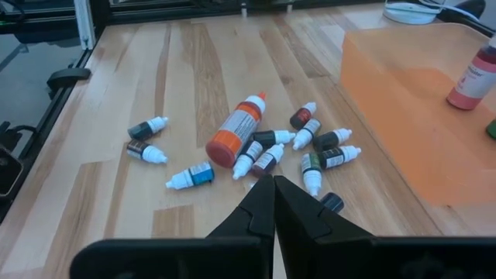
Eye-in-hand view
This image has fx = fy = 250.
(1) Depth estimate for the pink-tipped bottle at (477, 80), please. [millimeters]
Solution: I'd say 305 mm.
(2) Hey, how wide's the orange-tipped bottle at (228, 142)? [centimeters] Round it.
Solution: Just about 3 cm.
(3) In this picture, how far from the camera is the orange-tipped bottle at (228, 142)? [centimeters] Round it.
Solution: I'd estimate 26 cm.
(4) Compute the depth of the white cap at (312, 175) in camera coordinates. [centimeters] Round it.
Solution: 25 cm, roughly.
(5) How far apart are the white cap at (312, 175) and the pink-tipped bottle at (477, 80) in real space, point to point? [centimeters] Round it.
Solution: Just about 25 cm.
